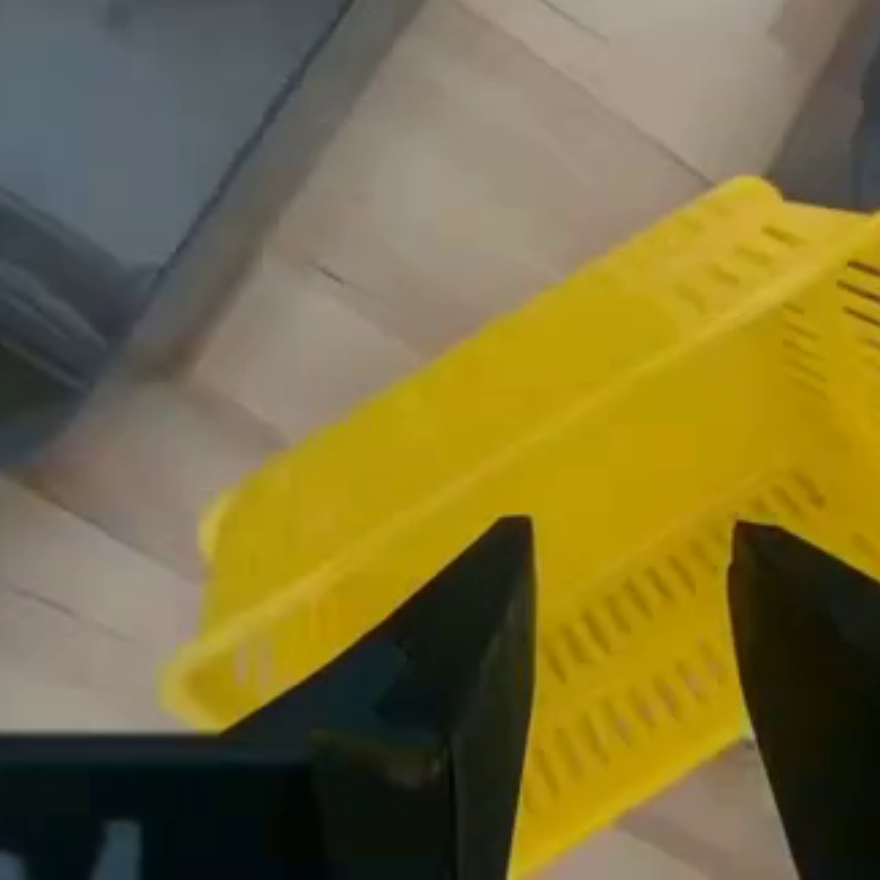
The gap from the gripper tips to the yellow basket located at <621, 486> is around 15.2 centimeters.
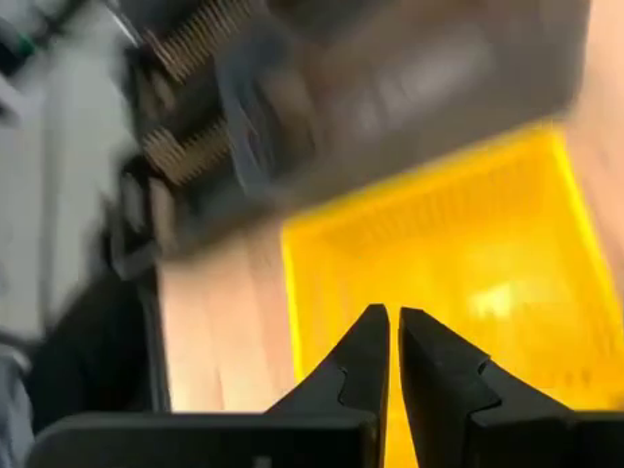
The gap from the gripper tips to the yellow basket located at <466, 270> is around 14.8 centimeters.
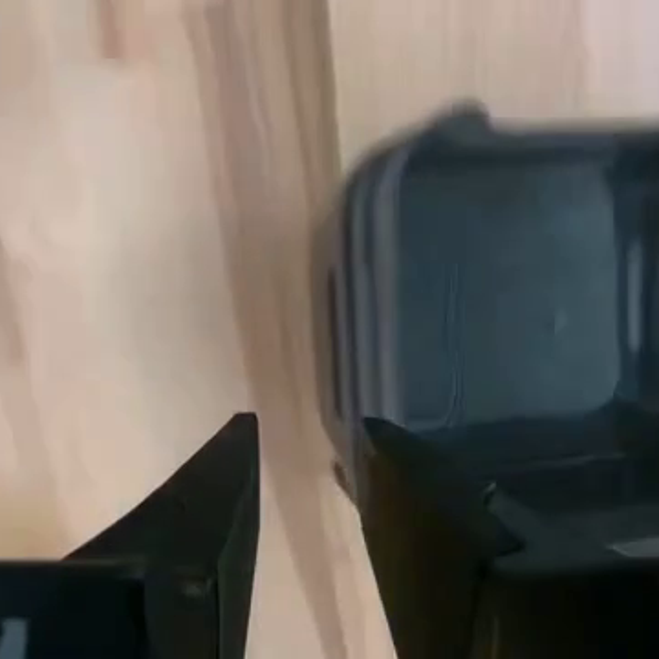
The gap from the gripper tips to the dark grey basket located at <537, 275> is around 23.4 centimeters.
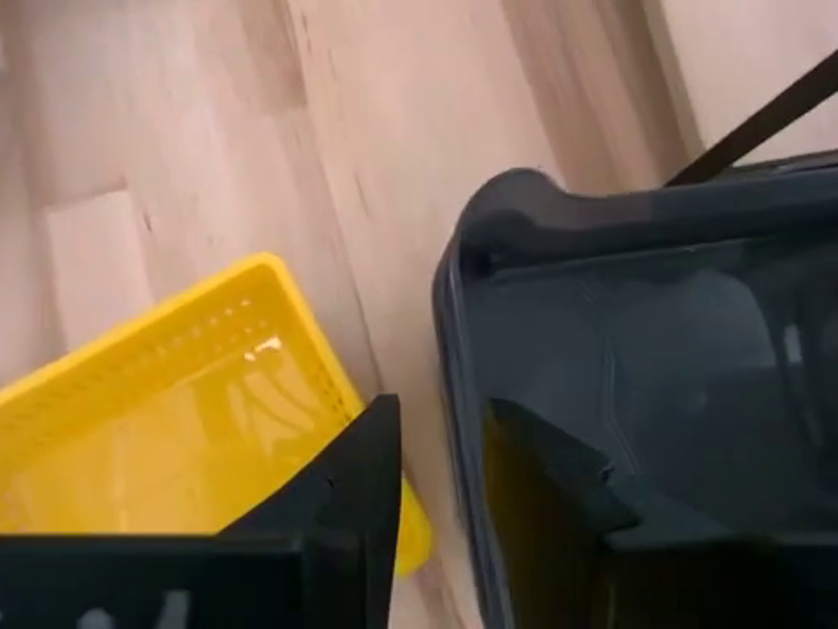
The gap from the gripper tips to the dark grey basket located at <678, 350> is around 19.3 centimeters.
